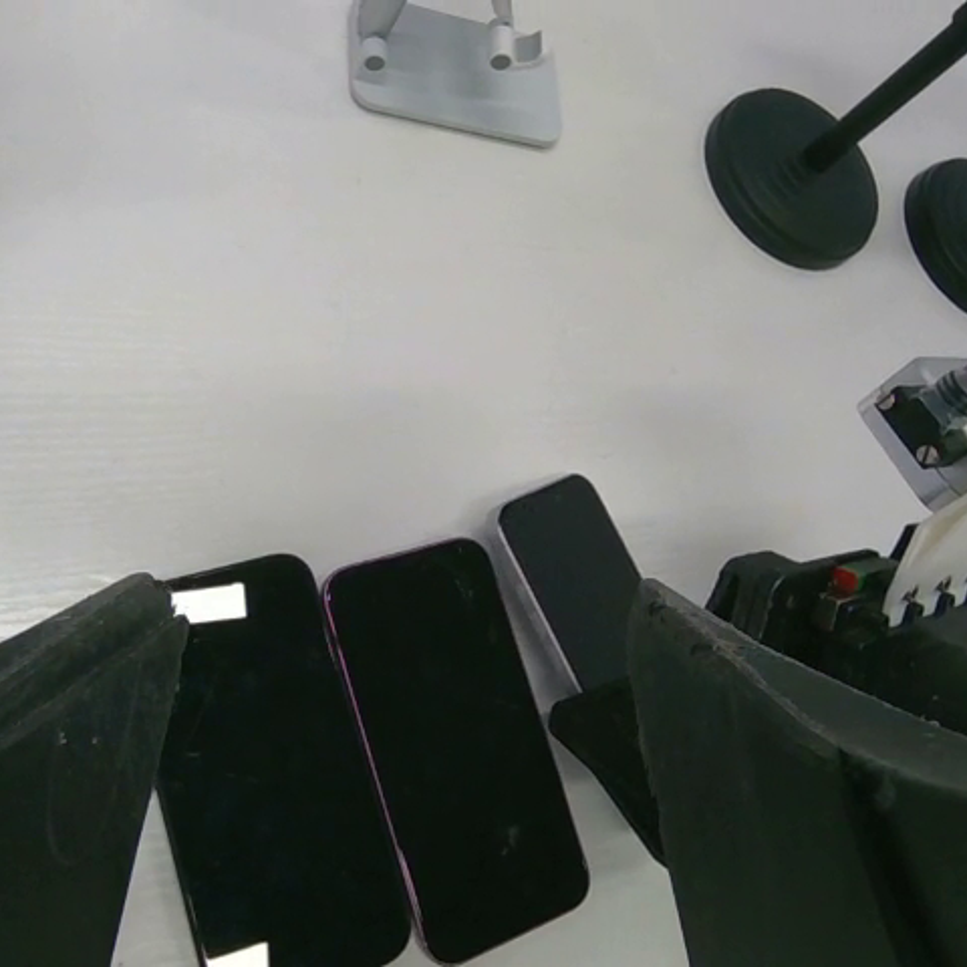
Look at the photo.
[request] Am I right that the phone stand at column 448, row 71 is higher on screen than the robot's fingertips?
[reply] yes
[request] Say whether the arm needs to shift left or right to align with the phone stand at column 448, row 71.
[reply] right
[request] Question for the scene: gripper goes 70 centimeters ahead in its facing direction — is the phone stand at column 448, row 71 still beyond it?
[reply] no
